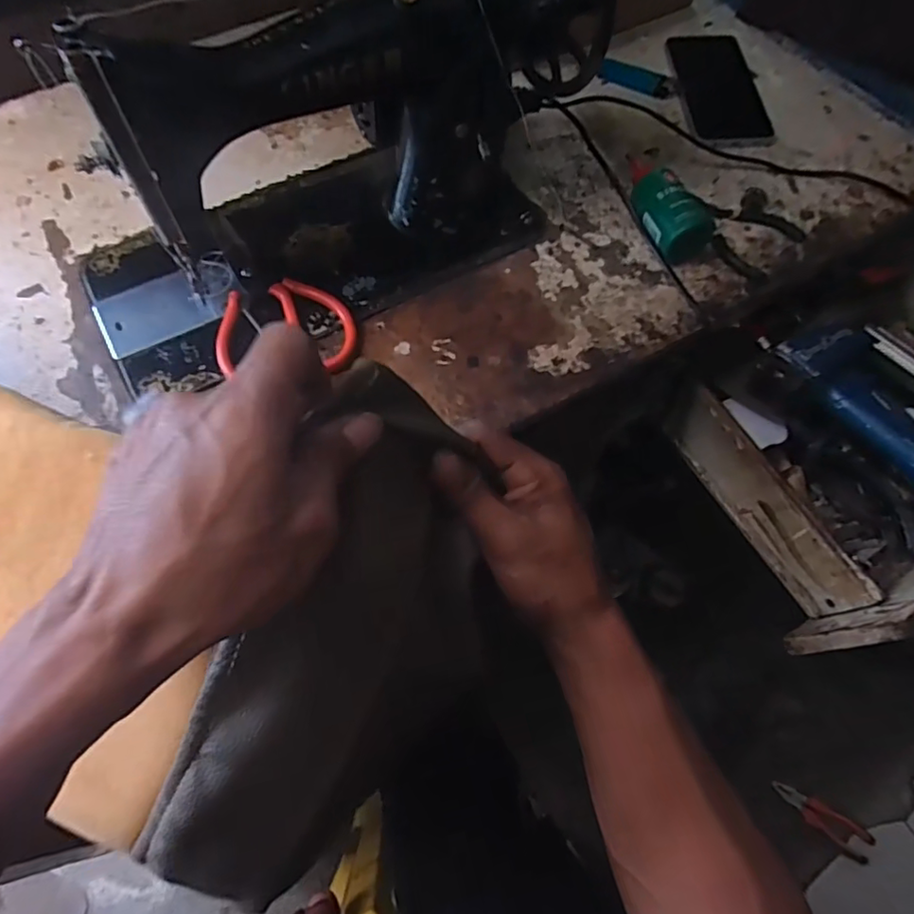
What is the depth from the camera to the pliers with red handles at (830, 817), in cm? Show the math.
Edges: (774, 781), (872, 846)
Physical size parallel to the image plane ≈ 19.5 cm
Size in the image = √((872 - 774)² + (846 - 781)²) = 118 px
Focal length ≈ 580 px
Depth = focal length × physical size / size in the image = 580 × 19.5 / 118 = 95.8 cm
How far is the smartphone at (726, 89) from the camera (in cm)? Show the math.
Edges: (703, 36), (735, 143)
Physical size parallel to the image plane ≈ 11.4 cm
Size in the image = √((735 - 703)² + (143 - 36)²) = 112 px
Depth = focal length × physical size / size in the image = 580 × 11.4 / 112 = 59.0 cm
